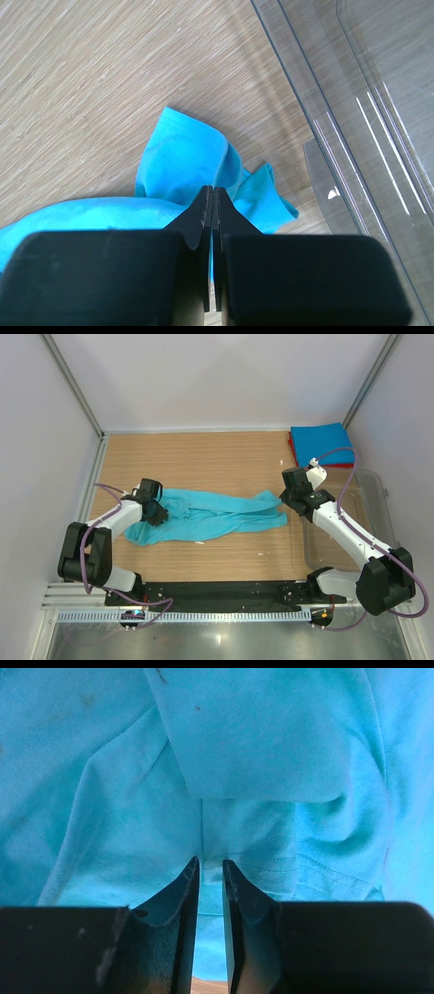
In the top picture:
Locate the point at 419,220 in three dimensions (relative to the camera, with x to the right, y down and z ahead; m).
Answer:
(0.170, 0.049, 0.222)

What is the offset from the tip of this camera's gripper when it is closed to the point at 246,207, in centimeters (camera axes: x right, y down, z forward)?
(2.9, 2.3, 9.4)

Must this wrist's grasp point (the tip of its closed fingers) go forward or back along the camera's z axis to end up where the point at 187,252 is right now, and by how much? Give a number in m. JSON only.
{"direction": "back", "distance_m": 0.105}

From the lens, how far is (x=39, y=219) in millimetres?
345

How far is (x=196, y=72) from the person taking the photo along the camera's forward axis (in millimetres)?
265

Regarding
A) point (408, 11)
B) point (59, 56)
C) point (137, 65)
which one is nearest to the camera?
point (408, 11)

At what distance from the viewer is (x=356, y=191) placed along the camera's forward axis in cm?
23.4

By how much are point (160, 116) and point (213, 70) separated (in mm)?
70

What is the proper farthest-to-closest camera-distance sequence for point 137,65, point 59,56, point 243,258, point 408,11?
point 59,56, point 137,65, point 408,11, point 243,258

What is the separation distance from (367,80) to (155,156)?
0.665 ft

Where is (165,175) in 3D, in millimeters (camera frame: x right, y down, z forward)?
(-54, 12, 269)

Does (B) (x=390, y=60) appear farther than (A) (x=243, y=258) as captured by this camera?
Yes

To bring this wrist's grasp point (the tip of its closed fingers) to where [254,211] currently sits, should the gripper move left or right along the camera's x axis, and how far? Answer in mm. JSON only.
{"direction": "right", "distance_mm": 35}

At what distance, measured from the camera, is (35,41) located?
1.054 feet

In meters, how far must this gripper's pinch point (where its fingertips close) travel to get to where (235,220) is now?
0.056

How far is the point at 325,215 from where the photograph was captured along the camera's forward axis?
0.805 feet

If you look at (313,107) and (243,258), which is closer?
(243,258)

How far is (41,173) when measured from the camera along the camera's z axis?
34.6 centimetres

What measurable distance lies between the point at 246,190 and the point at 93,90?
210 millimetres

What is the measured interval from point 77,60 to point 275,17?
22.7cm

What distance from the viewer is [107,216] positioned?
281 millimetres

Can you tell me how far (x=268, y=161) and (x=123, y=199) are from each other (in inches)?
6.23

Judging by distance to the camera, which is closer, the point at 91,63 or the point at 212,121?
the point at 212,121

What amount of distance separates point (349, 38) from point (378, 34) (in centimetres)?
2.1

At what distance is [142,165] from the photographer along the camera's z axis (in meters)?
0.279

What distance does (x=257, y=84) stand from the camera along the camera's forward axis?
249 millimetres

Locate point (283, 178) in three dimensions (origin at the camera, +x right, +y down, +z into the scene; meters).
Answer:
(0.062, 0.015, 0.252)
